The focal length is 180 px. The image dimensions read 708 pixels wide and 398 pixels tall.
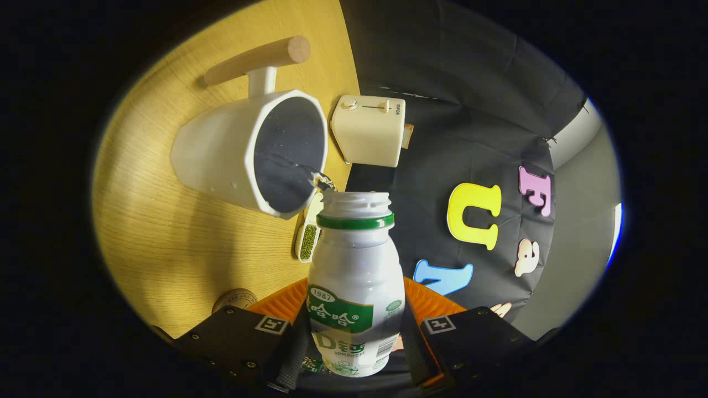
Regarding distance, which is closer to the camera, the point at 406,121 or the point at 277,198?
the point at 277,198

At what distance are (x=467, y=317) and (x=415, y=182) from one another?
0.75 metres

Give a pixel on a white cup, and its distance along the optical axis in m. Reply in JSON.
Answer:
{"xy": [221, 155], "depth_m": 0.074}

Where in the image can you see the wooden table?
[166, 231]

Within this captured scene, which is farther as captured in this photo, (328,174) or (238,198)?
(328,174)

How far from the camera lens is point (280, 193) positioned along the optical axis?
4.90 inches

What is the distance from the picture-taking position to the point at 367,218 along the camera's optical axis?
8.6 cm

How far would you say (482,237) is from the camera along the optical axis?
686mm

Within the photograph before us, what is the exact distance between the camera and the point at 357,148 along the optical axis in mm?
484

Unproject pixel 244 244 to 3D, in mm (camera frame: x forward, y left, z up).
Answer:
(209, 156, -60)

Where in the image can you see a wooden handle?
(257,59)

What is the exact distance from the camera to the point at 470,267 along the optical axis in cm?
66.0

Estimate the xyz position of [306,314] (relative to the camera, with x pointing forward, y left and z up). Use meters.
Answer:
(0.091, 0.032, -0.077)

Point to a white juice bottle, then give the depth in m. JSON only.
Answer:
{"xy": [355, 287], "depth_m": 0.081}

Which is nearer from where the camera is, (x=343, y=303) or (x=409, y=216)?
(x=343, y=303)

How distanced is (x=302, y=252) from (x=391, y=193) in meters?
0.50

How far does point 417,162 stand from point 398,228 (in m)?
0.35

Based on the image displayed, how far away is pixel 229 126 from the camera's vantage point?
7.3cm

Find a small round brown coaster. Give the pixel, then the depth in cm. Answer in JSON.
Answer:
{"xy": [235, 300], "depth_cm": 17.5}

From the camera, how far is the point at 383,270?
0.286ft

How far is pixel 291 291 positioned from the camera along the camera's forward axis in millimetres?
110

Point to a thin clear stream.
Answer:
(318, 178)

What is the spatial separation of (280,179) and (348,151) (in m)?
0.41
